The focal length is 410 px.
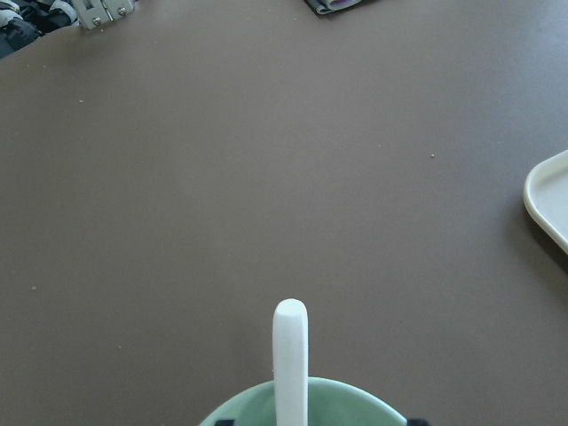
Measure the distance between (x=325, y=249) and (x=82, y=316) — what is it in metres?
0.183

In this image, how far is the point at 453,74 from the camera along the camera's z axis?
374 mm

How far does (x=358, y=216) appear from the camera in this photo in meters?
0.307

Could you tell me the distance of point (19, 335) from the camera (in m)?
0.299

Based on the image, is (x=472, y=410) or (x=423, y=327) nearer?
(x=472, y=410)

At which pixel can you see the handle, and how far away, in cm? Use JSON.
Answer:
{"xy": [290, 351], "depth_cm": 19.1}

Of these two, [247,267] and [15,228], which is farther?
[15,228]

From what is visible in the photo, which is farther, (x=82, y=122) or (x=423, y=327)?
(x=82, y=122)

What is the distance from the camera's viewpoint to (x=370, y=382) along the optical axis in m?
0.244

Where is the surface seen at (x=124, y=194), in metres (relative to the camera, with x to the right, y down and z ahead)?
(-0.140, -0.015, 0.358)

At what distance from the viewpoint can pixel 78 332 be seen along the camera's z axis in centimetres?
29.3

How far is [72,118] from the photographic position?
1.409 ft

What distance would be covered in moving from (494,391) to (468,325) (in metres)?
0.039

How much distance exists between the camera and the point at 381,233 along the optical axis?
29.6 cm

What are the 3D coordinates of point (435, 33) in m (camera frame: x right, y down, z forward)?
(0.150, -0.179, 0.410)

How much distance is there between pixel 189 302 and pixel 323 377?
4.21 inches

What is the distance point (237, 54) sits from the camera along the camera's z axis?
44.4 cm

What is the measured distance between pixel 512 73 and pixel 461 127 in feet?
0.266
